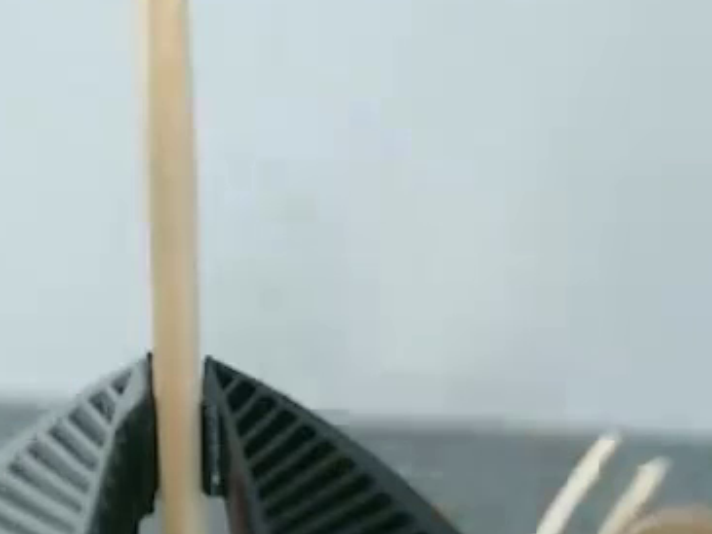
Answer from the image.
The point at (116, 277) — depth? -> approximately 0.490 meters
The point at (418, 460) — depth? -> approximately 0.504 meters
The point at (221, 84) — depth? -> approximately 0.436 meters
The point at (297, 123) — depth? -> approximately 0.455 meters
The point at (574, 316) — depth? -> approximately 0.556 meters
The point at (45, 386) — depth? -> approximately 0.503 meters
